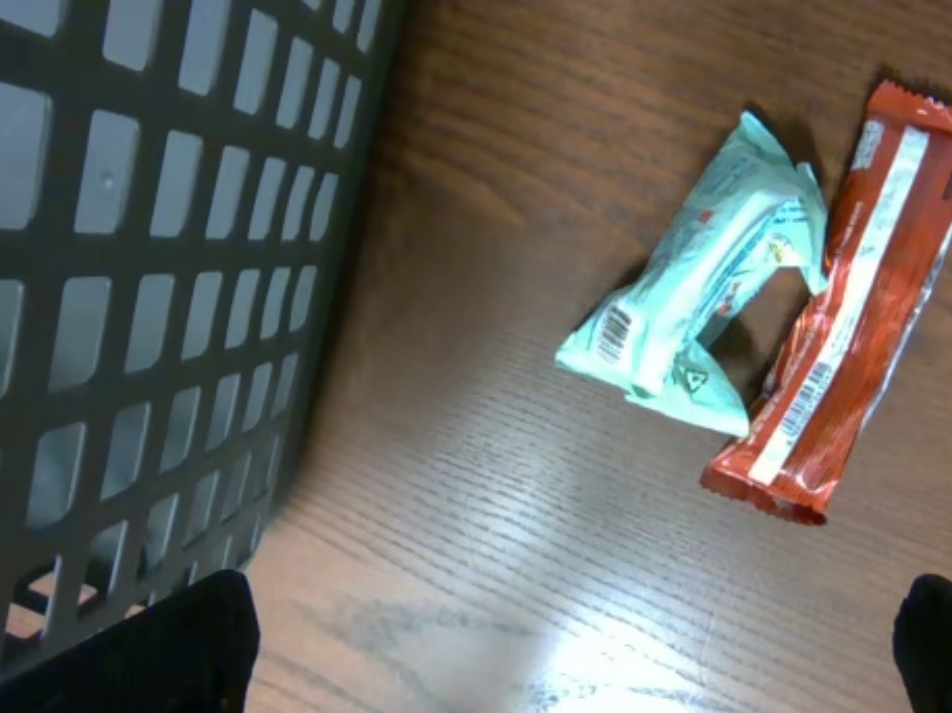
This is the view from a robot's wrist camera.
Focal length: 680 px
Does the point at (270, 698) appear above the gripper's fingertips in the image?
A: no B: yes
A

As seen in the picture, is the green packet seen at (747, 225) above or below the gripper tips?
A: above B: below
A

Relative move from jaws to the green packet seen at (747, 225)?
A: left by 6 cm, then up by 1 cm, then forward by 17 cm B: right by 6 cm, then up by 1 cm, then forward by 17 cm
B

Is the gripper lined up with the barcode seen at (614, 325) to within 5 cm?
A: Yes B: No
A

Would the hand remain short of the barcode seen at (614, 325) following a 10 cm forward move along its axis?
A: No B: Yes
B

